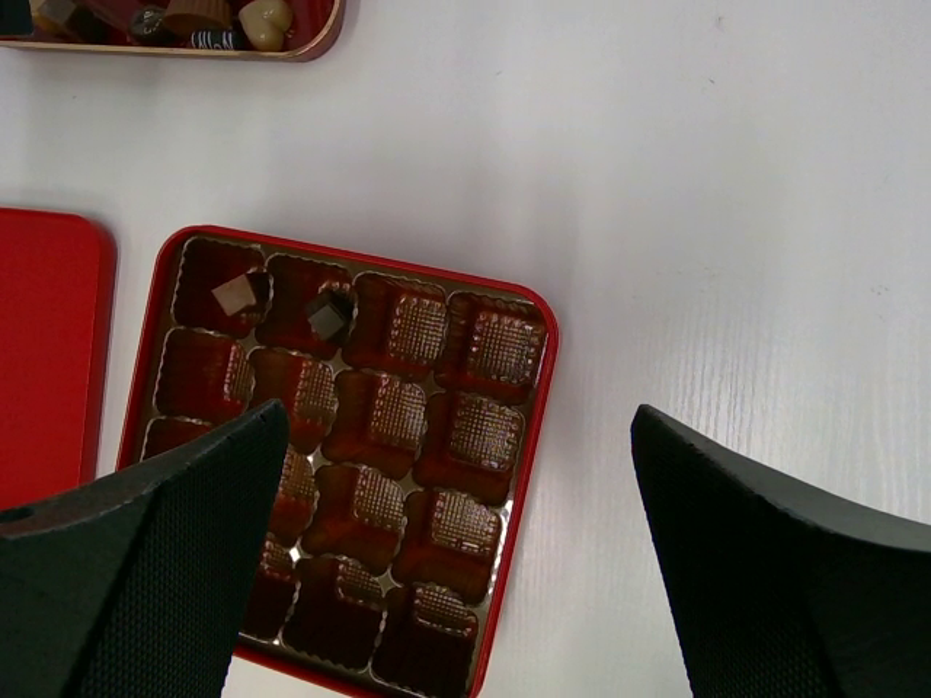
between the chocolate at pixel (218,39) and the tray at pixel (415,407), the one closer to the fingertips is the tray.
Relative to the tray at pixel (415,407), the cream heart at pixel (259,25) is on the left in the image.
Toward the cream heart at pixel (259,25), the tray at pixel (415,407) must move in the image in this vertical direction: up.
